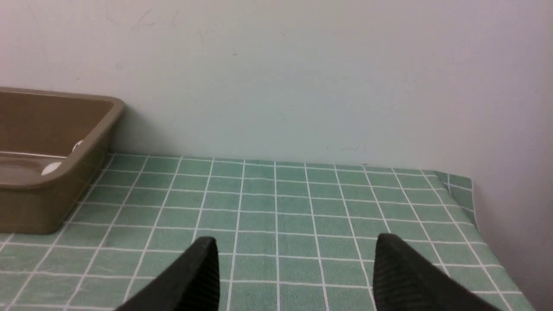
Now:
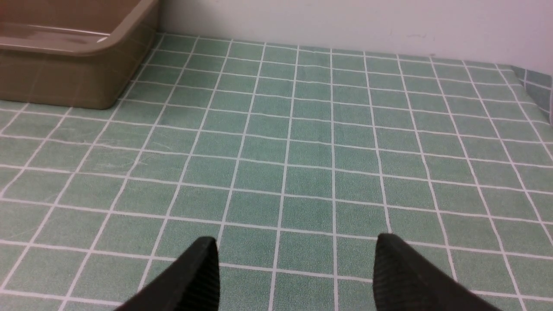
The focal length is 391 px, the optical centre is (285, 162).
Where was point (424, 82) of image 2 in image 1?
[359, 190]
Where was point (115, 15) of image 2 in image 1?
[66, 139]
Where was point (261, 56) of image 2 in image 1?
[209, 171]
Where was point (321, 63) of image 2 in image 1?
[265, 175]
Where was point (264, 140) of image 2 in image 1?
hidden
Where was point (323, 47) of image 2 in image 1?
[267, 160]
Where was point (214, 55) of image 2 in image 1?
[163, 172]
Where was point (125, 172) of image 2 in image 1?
[64, 300]
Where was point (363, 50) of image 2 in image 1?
[304, 162]
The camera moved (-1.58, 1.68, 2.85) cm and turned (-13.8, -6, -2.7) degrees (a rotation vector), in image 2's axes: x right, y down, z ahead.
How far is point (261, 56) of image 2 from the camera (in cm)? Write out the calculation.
Same point in image 1: (209, 171)
Lens distortion: small
With the camera's turn undone = (209, 171) rotated by (13.8, 6, 2.7) degrees = (252, 73)
Parallax in y = 73 - 56 = 17 px
Pixels from centre = 73 - 162 = -89 px
Depth = (focal length · move down - pixels from centre · move ahead) / parallax = (391 · 1.68 - (-89) · 2.85) / 17 = (656.88 - (-253.65)) / 17 = 910.53 / 17 = 53.6 cm
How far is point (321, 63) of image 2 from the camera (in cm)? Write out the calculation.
Same point in image 1: (265, 175)
Lens distortion: small
With the camera's turn undone = (265, 175) rotated by (13.8, 6, 2.7) degrees = (308, 80)
Parallax in y = 80 - 63 = 17 px
Pixels from centre = 80 - 162 = -82 px
Depth = (focal length · move down - pixels from centre · move ahead) / parallax = (391 · 1.68 - (-82) · 2.85) / 17 = (656.88 - (-233.7)) / 17 = 890.58 / 17 = 52.4 cm
